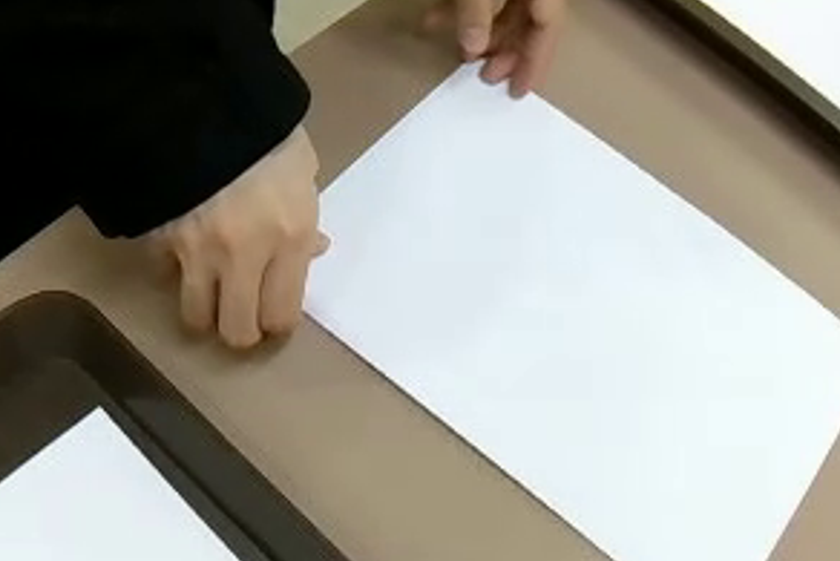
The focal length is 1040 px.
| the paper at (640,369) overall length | 30.2 cm |
